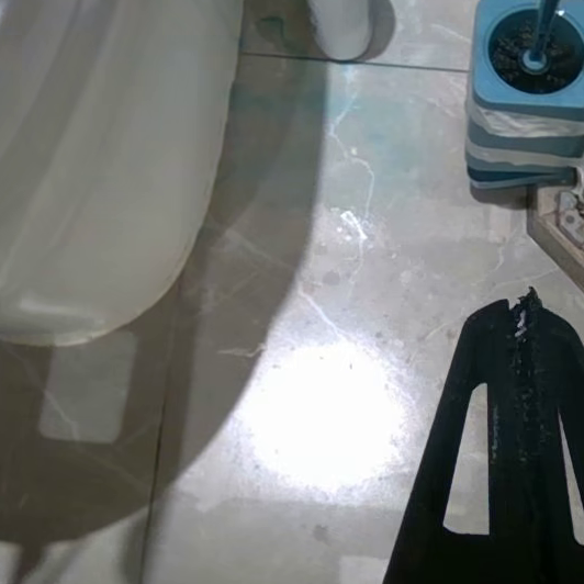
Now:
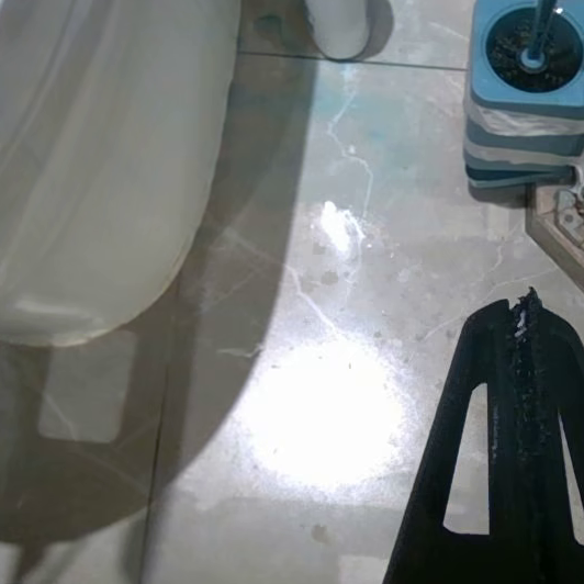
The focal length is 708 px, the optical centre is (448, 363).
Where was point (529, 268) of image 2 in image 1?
[530, 268]
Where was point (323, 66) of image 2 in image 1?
[325, 67]
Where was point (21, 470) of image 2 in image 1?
[22, 470]
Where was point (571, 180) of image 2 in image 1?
[572, 181]
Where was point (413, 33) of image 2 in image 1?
[414, 34]
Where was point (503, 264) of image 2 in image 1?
[504, 264]
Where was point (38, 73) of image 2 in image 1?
[43, 73]
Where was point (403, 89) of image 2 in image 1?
[405, 90]
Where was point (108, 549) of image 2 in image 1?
[108, 549]
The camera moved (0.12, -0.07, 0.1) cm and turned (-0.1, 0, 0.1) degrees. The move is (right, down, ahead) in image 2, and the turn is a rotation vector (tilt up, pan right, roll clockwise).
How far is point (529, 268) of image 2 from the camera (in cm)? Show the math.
Match in image 1: (530, 268)
Lens distortion: small
With the camera's turn undone = (530, 268) rotated by (0.1, 0, -0.1) degrees = (530, 267)
Parallax in x = 530 − 529 = 1 px, too small to triangulate
Depth ≈ 68.7 cm
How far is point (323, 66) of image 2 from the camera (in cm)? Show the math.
Match in image 1: (325, 67)
Lens distortion: small
With the camera's turn undone = (325, 67) rotated by (0.1, 0, -0.1) degrees = (324, 66)
Parallax in x = 324 − 323 = 1 px, too small to triangulate
Depth ≈ 73.0 cm
